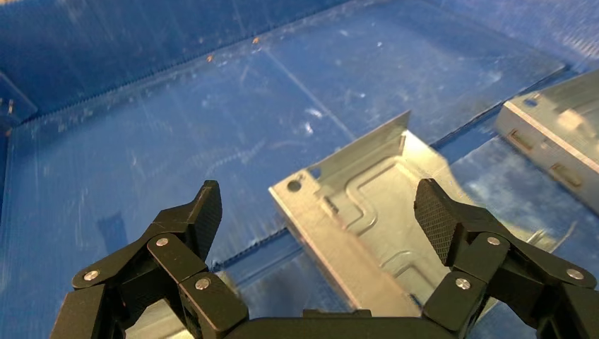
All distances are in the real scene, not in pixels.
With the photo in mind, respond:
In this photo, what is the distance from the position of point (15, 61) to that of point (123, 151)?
12.1 cm

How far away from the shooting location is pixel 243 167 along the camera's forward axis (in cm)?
21.7

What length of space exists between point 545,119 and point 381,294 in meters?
0.149

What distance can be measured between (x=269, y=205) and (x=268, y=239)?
0.076ft

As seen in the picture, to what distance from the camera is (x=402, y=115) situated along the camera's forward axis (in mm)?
204

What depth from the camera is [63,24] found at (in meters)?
0.251

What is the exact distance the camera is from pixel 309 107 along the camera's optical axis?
0.249m

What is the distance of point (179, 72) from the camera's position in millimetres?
299

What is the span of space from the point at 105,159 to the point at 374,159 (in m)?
0.203

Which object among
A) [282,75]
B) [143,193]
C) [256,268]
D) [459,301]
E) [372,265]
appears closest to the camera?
[459,301]

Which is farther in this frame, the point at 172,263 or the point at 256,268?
the point at 256,268

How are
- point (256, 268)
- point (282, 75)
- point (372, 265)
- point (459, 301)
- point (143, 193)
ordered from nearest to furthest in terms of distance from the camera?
point (459, 301) < point (372, 265) < point (256, 268) < point (143, 193) < point (282, 75)

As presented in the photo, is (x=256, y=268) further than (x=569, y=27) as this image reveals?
No

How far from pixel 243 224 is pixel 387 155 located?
103mm

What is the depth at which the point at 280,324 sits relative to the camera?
0.226 ft

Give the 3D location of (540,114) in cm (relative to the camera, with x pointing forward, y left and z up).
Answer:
(18.5, -14.6, 3.6)

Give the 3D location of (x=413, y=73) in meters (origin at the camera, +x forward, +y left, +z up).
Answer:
(0.263, -0.097, 0.085)

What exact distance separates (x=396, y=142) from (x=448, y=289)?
0.137 meters

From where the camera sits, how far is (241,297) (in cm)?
16.2

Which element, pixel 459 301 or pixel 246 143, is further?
pixel 246 143

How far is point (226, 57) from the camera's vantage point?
1.009 feet

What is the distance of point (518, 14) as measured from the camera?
268mm

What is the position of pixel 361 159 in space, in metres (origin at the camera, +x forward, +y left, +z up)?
(0.200, -0.040, 0.009)
